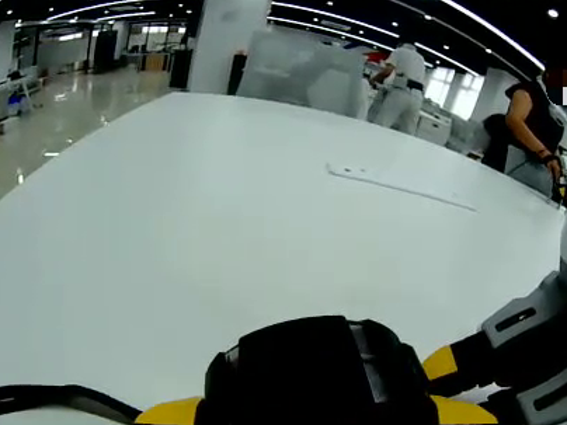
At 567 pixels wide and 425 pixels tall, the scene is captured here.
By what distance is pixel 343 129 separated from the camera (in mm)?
802

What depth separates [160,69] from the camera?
193.67 inches

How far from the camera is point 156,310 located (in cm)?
18.0

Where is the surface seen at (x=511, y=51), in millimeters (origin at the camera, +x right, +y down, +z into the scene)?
(3851, -3246, 3635)

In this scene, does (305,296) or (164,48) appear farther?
(164,48)

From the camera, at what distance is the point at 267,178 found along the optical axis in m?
0.397

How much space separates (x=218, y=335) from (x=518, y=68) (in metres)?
6.347

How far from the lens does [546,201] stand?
3.197 feet

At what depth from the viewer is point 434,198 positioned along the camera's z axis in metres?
0.483

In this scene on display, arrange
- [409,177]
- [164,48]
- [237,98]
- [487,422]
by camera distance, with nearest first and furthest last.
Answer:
[487,422] → [409,177] → [237,98] → [164,48]

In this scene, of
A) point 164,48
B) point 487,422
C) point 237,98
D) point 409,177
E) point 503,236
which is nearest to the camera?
point 487,422

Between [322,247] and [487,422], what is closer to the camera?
[487,422]

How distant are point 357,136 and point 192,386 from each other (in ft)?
2.424

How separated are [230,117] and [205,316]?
59.5 cm

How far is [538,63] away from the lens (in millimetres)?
3125

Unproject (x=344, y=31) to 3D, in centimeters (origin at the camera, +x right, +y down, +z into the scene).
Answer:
(117.6, -420.0, 578.6)

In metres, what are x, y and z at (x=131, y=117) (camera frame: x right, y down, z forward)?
(-0.356, -0.233, 0.604)

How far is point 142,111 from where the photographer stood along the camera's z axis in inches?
26.13

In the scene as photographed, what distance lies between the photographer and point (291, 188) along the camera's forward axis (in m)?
0.383

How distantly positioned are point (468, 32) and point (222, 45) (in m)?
4.052

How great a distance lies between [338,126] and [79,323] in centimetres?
80.3

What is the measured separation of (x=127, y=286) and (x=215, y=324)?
0.249ft

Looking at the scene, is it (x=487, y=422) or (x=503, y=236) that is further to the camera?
(x=503, y=236)
